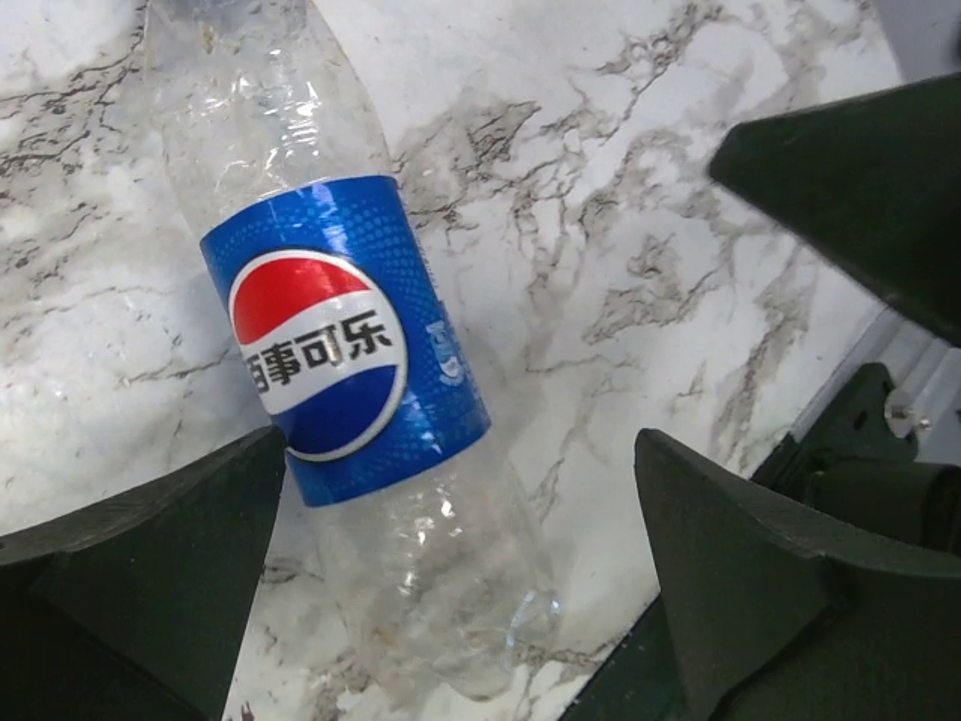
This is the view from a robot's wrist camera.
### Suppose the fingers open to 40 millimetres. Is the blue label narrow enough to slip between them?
nope

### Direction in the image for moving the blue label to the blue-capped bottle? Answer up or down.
up

